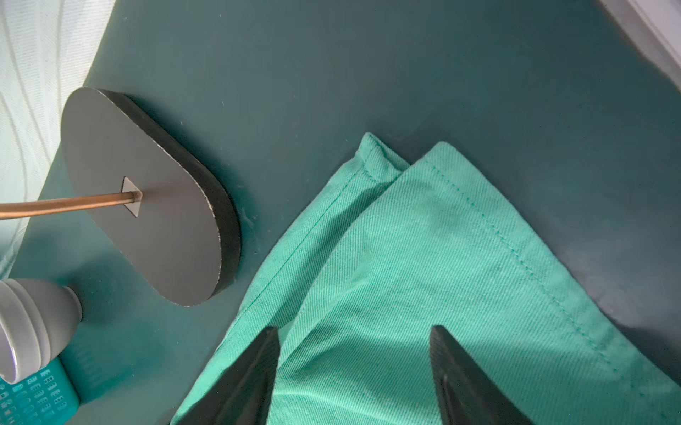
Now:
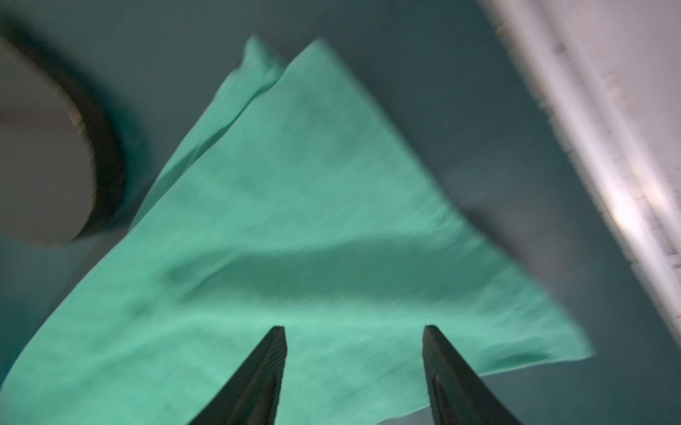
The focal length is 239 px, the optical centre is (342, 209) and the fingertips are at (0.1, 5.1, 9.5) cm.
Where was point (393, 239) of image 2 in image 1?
[530, 352]
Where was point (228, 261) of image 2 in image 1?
[334, 343]
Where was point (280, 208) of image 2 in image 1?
[391, 298]
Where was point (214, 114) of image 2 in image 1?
[328, 205]
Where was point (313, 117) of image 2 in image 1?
[436, 219]
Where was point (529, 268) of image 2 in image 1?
out of view
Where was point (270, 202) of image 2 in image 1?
[380, 291]
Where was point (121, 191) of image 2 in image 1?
[238, 260]
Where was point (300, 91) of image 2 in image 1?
[423, 193]
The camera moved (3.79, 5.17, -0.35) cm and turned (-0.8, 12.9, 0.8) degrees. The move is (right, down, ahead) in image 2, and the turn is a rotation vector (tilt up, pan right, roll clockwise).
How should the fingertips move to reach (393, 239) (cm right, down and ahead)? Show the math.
Same point in image 1: (530, 352)
Lens distortion: small
With the camera's turn undone = (530, 352) rotated by (0.8, -12.9, -0.8) degrees = (456, 327)
Shift in y = 327 - 239 = 88 px
Pixels from centre = 327 - 209 = 118 px
Depth = (focal length * move down - pixels from centre * move ahead) / shift = (239 * 5.17 - 118 * (-0.35)) / 88 = (1235.63 - (-41.3)) / 88 = 1276.93 / 88 = 14.5 cm
Right of the camera = (x - centre x) * depth / focal length = (393 - 342) * 14.5 / 239 = 3.1 cm
Down from the camera = (y - centre y) * depth / focal length = (239 - 209) * 14.5 / 239 = 1.8 cm
From the fingertips = (right, down, depth) - fingertips = (3.1, 1.8, 14.5) - (0.1, 5.1, 9.5) = (3.0, -3.3, 5.0) cm
Between the fingers? no
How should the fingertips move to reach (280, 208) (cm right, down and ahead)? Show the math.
Same point in image 1: (391, 298)
Lens distortion: small
With the camera's turn undone = (391, 298) rotated by (0.8, -12.9, -0.8) degrees = (338, 292)
Shift in y = 292 - 208 = 84 px
Pixels from centre = 292 - 209 = 83 px
Depth = (focal length * move down - pixels from centre * move ahead) / shift = (239 * 5.17 - 83 * (-0.35)) / 84 = (1235.63 - (-29.05)) / 84 = 1264.68 / 84 = 15.1 cm
Right of the camera = (x - centre x) * depth / focal length = (280 - 342) * 15.1 / 239 = -3.9 cm
Down from the camera = (y - centre y) * depth / focal length = (208 - 209) * 15.1 / 239 = -0.1 cm
From the fingertips = (right, down, depth) - fingertips = (-3.9, -0.1, 15.1) - (0.1, 5.1, 9.5) = (-4.0, -5.2, 5.6) cm
Between the fingers? no
